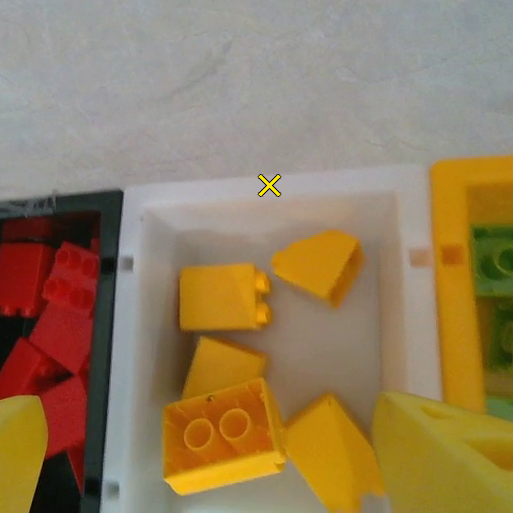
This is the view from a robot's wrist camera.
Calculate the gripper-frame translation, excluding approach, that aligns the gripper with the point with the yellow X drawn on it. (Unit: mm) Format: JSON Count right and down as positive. {"right_mm": 26, "down_mm": -25}
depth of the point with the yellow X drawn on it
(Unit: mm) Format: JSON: {"value_mm": 166}
